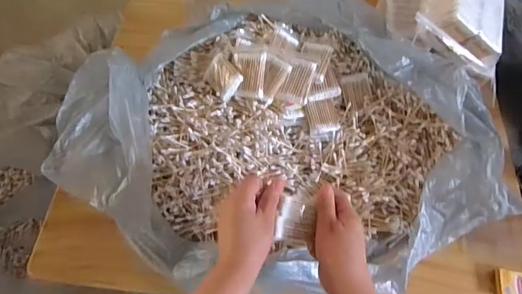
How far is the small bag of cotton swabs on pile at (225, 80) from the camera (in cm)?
66.5
